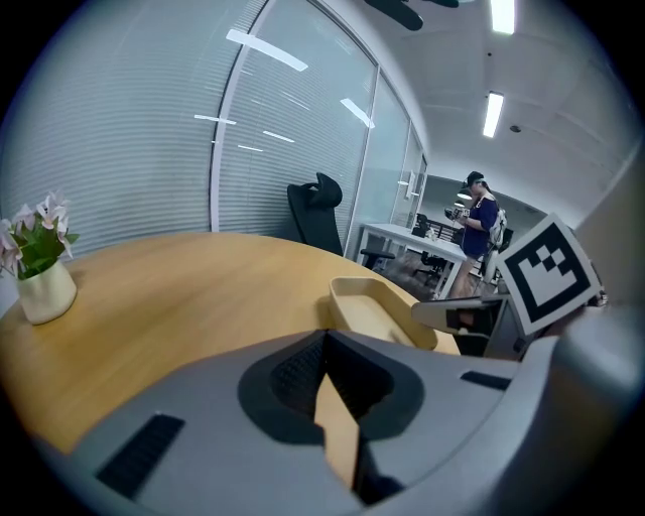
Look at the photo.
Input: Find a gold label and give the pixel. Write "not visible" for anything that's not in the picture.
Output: not visible
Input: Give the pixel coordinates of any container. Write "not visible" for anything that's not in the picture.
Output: column 378, row 302
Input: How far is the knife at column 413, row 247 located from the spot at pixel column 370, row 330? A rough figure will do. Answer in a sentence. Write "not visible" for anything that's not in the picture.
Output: not visible
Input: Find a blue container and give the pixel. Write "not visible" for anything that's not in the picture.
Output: not visible
